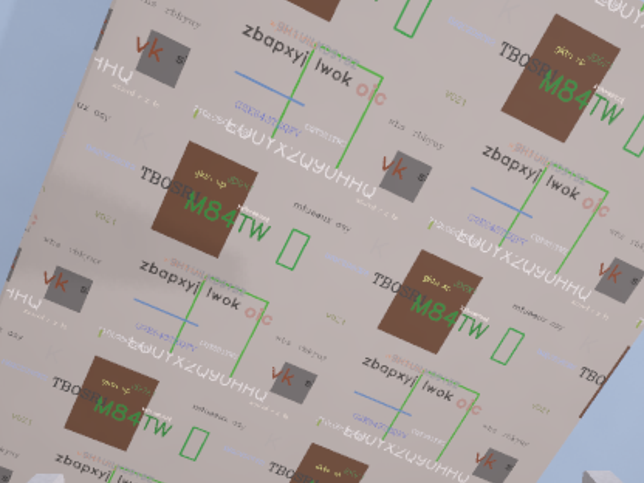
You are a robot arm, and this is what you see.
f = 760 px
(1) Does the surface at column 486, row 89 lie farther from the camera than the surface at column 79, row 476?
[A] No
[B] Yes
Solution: A
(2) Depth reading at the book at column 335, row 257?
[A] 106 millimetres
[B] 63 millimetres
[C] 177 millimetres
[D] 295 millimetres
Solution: C
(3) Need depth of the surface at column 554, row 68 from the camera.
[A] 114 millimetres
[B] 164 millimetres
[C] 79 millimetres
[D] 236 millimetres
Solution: B
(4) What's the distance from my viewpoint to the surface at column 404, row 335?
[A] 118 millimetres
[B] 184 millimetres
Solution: B
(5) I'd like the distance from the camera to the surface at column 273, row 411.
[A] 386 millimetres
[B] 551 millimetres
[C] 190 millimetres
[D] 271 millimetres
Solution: C
